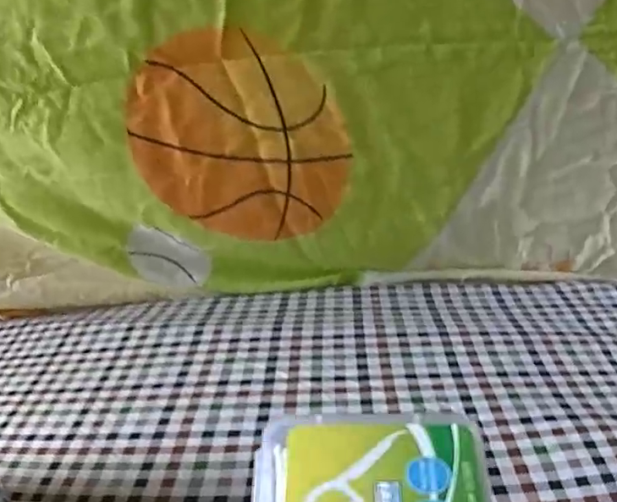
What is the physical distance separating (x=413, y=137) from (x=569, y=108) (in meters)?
0.127

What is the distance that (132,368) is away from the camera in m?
0.321

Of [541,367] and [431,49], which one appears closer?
[541,367]

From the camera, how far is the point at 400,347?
32.3 cm

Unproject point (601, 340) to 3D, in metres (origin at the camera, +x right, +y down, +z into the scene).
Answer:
(0.204, 0.054, 0.318)

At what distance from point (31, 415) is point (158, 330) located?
0.113 metres

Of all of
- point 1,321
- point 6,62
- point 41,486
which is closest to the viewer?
point 41,486

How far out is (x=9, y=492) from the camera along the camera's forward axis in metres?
0.212

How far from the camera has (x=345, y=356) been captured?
31.7 centimetres

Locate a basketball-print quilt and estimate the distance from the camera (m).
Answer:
[239,66], 0.336 m

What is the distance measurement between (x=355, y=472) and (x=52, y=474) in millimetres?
199

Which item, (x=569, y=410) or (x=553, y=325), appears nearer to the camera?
(x=569, y=410)

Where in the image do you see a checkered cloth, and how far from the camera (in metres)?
(560,388), 0.269 metres

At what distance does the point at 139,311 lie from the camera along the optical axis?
1.325 feet

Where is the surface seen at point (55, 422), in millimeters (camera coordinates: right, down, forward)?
(-152, 90, 268)

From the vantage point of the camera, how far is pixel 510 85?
13.81 inches

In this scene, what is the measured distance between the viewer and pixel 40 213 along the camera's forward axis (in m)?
0.369

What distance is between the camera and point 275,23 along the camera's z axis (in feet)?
1.076

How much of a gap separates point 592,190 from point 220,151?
0.290m
